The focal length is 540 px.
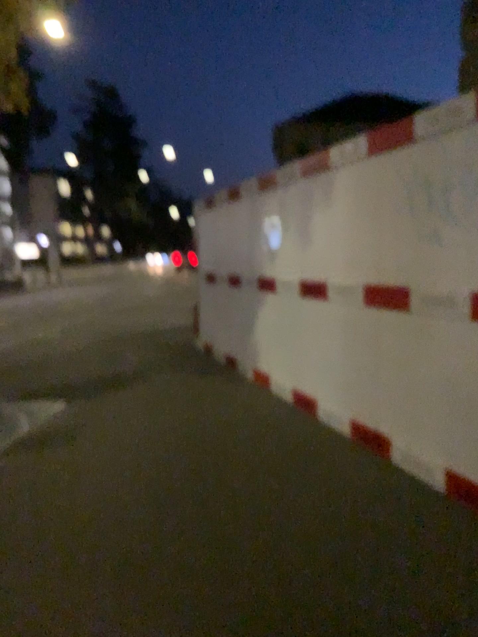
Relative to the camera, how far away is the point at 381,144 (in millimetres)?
3441

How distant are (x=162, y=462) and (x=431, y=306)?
1.96m

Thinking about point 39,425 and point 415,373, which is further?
point 39,425

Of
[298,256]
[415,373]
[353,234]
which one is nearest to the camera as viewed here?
[415,373]

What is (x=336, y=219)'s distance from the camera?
13.3ft

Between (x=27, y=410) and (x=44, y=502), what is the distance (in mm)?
2154

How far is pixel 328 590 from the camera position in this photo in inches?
85.4

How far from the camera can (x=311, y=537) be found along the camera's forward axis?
2576 mm

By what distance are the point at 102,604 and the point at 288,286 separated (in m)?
3.24

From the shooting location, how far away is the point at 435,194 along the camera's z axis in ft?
9.80

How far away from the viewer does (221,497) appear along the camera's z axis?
3021mm

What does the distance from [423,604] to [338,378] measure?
210cm

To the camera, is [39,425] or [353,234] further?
[39,425]

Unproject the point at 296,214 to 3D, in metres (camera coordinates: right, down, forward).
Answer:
(0.51, -0.85, 4.72)

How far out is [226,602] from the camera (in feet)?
6.87

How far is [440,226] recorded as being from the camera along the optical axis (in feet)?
9.70

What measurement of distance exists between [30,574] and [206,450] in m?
1.63

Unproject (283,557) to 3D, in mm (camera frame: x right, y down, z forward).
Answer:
(204, 1094, 2412)

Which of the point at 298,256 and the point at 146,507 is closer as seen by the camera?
the point at 146,507

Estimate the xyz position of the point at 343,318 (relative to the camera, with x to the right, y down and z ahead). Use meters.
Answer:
(0.77, 0.05, 3.98)

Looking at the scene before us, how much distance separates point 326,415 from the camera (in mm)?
4277

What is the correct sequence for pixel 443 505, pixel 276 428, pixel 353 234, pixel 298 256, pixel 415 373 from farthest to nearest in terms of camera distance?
pixel 298 256 → pixel 276 428 → pixel 353 234 → pixel 415 373 → pixel 443 505

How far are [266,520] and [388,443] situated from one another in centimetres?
113
